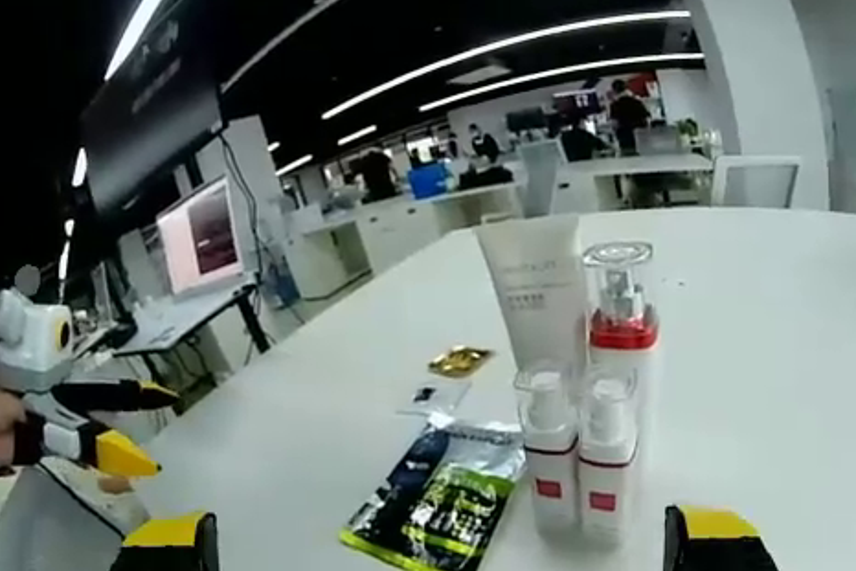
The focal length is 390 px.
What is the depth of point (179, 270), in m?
0.816
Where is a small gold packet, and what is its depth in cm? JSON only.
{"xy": [463, 360], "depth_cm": 47.7}
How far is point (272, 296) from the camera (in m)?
3.730
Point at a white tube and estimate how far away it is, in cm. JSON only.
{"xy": [531, 256], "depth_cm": 20.8}
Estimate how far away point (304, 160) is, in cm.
504.8
